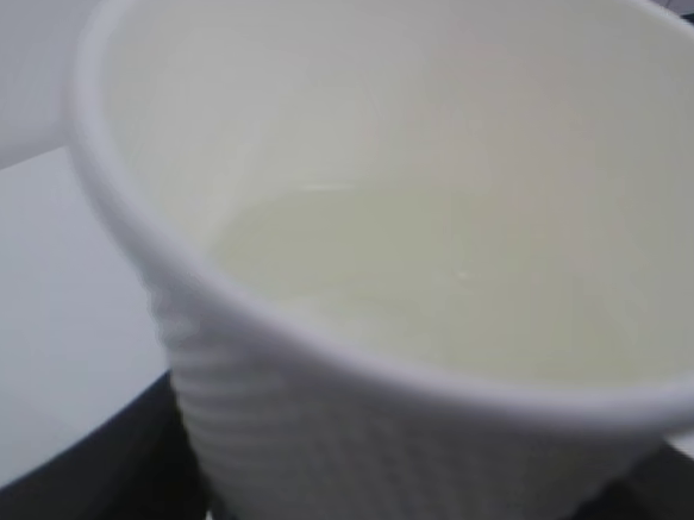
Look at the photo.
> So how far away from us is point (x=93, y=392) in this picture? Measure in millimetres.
248 mm.
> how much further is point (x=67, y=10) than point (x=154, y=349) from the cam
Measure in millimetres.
140 mm.
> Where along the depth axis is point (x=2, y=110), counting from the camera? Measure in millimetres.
400 mm.
